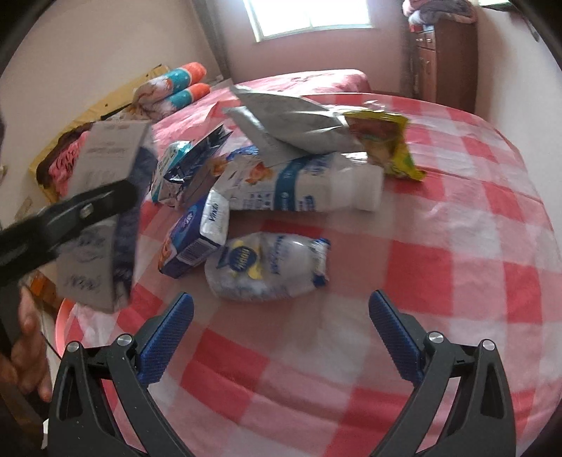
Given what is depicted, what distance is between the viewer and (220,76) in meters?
2.159

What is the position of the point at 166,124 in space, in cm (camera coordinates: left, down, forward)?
(79.9, -74.0, 119.0)

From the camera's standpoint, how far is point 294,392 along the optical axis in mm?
107

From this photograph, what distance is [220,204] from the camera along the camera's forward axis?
0.174 metres

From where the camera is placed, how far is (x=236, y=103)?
44.3 cm

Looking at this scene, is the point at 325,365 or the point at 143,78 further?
the point at 143,78

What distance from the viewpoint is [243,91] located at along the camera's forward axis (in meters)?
0.183

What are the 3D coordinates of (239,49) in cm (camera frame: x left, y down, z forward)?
(58.1, -239.8, 202.9)

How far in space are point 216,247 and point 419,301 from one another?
0.150m

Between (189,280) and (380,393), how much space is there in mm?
175

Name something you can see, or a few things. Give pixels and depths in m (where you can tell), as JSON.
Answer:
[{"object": "crumpled clear plastic wrapper", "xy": [270, 267]}, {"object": "small blue carton", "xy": [195, 239], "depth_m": 0.148}, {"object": "yellow snack bag", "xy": [386, 141], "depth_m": 0.156}, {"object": "grey foil bag", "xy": [292, 123], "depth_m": 0.180}, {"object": "white bottle", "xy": [302, 186], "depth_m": 0.164}]

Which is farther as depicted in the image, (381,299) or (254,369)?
(254,369)

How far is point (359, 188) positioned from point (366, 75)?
251.4 centimetres

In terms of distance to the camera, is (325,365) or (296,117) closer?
(325,365)

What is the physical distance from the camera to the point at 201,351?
136 millimetres

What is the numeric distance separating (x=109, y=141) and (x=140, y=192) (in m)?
0.046

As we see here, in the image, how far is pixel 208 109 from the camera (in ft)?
3.520

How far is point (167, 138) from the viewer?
920 mm
